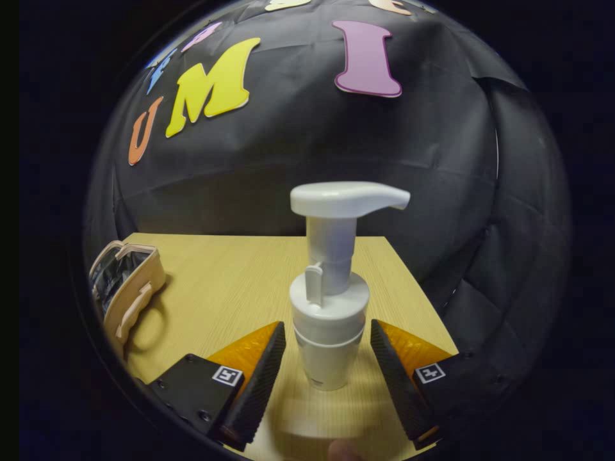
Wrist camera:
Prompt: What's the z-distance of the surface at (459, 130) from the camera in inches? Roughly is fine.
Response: 18

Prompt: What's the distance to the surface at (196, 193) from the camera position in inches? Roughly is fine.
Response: 24

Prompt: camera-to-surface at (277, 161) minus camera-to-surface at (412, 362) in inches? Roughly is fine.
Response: 18

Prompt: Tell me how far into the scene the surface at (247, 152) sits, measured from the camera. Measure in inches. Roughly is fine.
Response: 21

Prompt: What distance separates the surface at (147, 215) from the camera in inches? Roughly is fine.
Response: 25

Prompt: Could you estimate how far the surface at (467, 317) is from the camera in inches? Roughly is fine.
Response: 23

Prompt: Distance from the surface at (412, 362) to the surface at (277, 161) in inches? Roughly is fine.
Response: 22

